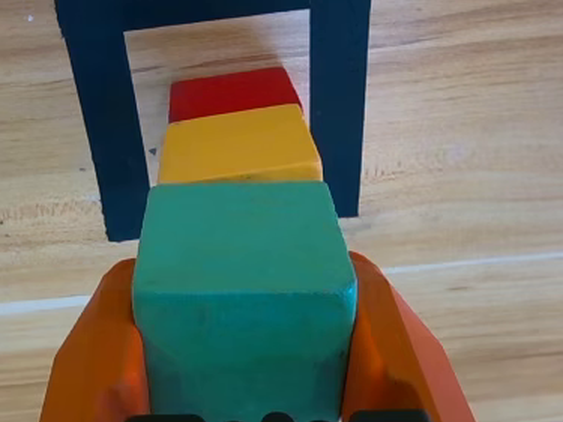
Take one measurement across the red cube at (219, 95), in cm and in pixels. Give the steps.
Actual size ≈ 3.9 cm
Opposite edges: (171, 102), (293, 85)
Size in the image = sqrt((293 - 171)^2 + (102 - 85)^2) = 123 px
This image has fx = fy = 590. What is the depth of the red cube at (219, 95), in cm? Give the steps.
Depth = focal length * actual size / size in the image = 590 * 3.9 / 123 = 18.7 cm
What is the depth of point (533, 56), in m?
0.204
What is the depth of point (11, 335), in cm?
27.2
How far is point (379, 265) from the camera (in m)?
0.253
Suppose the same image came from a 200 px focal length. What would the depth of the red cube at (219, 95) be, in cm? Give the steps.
Depth = focal length * actual size / size in the image = 200 * 3.9 / 123 = 6.3 cm
